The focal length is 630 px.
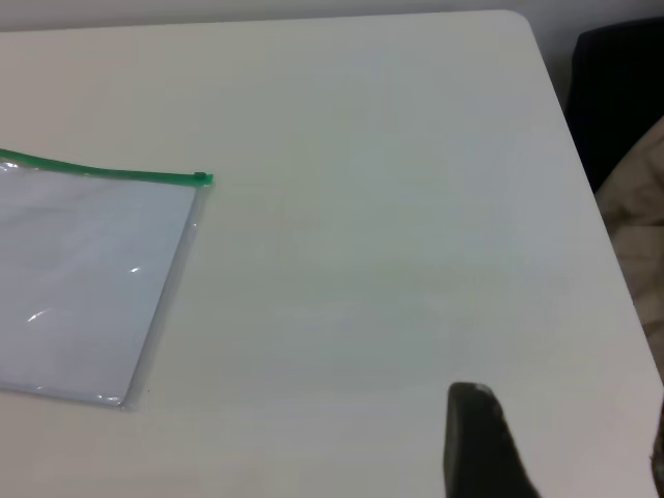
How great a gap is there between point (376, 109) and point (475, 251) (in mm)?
202

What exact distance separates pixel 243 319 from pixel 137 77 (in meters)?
0.34

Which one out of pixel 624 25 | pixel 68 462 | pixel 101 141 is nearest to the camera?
pixel 68 462

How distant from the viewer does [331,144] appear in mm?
647

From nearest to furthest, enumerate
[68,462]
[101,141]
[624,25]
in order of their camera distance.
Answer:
[68,462]
[101,141]
[624,25]

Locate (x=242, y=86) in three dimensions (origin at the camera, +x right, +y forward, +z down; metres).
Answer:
(-0.092, 0.697, -0.185)

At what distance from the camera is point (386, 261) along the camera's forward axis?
566 mm

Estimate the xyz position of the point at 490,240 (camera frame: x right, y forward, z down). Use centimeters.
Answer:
(14.9, 57.7, -1.3)

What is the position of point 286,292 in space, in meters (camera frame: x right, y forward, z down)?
(-0.035, 0.551, 0.033)

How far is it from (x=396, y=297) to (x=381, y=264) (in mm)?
36

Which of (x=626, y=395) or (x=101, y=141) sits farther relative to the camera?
(x=101, y=141)

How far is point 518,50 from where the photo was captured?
726mm

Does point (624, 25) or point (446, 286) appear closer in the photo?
point (446, 286)

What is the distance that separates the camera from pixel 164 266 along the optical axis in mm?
564

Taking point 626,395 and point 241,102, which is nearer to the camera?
point 626,395

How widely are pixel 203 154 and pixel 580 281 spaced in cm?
37.8

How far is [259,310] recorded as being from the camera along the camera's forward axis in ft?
1.78

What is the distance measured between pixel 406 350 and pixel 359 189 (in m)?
0.17

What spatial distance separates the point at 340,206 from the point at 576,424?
0.28 meters

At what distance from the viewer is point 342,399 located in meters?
0.50

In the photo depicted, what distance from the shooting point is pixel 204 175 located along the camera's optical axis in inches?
24.50

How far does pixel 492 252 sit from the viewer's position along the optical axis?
570 millimetres

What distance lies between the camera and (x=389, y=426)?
1.604ft
